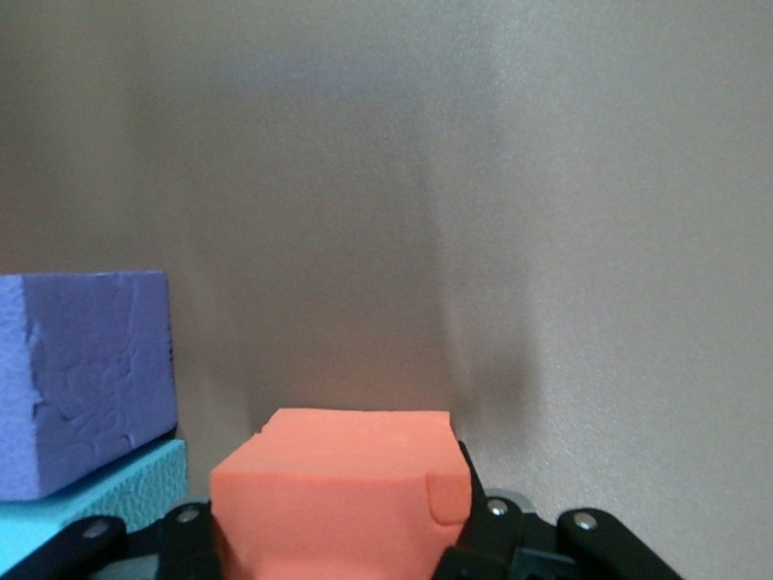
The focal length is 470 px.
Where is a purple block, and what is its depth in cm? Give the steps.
Location: (80, 382)
Edge pixels: (84, 273), (89, 473)
Size in pixels = sqrt((89 - 84)^2 + (473 - 273)^2) = 200 px
Real size: about 5.7 cm
Distance from the camera = focal length * real size / size in pixels = 470 * 5.7 / 200 = 13.4 cm
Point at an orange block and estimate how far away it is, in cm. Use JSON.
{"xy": [339, 494], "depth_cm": 10.4}
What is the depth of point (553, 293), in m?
0.156
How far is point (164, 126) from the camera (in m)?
0.173
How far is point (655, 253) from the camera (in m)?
0.151
